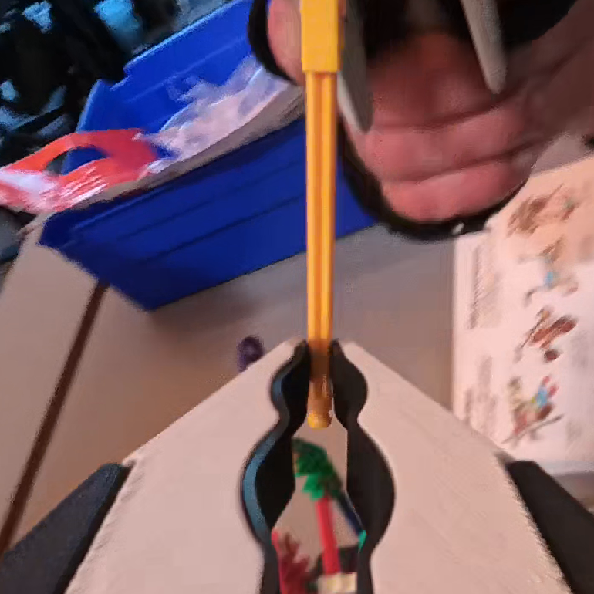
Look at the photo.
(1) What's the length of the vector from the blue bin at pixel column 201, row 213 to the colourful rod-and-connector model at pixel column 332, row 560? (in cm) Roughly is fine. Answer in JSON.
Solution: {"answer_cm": 26}
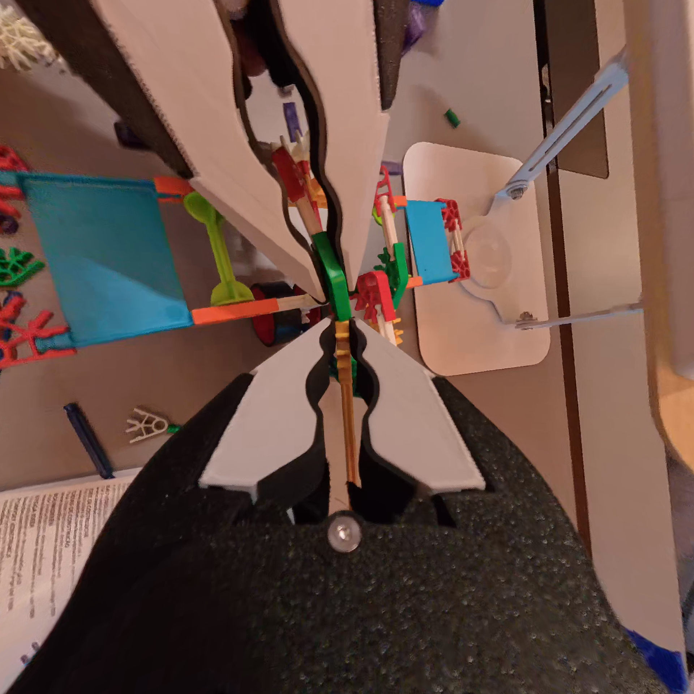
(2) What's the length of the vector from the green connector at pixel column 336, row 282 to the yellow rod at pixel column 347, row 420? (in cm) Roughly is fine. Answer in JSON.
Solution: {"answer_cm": 7}
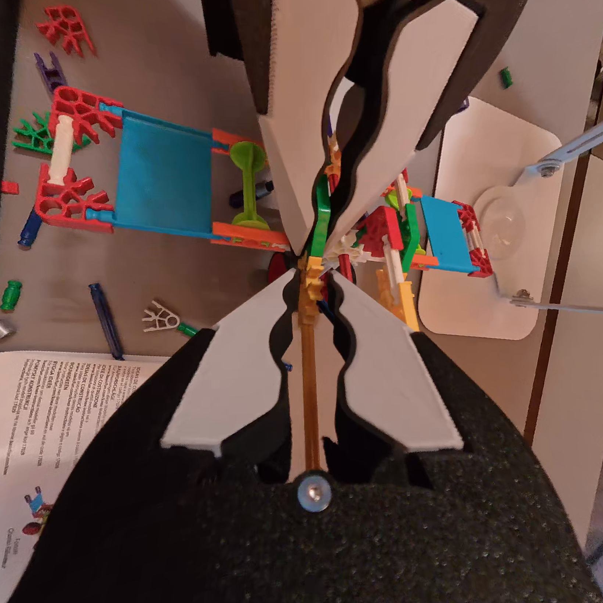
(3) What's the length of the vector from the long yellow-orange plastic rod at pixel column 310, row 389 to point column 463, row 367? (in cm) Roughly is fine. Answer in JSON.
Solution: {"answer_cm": 25}
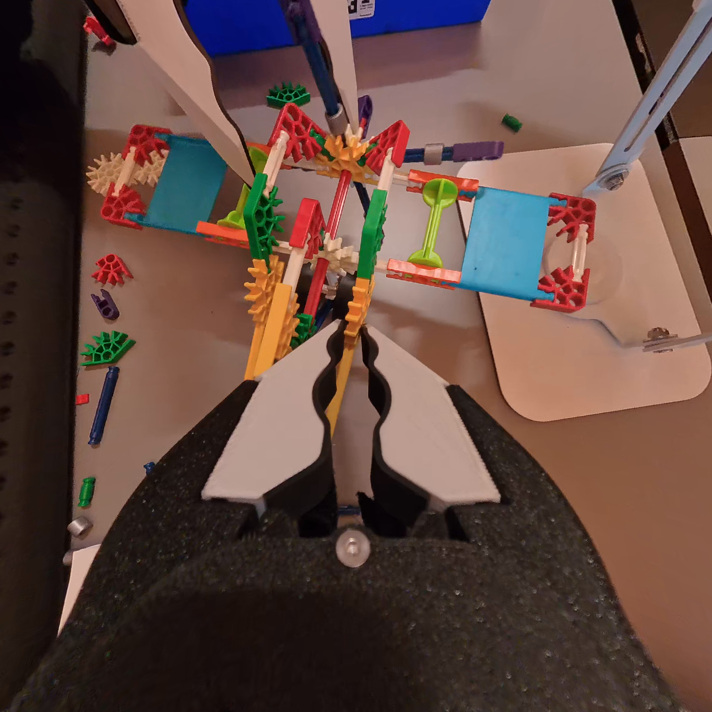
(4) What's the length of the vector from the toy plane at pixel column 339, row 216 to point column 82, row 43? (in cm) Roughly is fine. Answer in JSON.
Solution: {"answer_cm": 32}
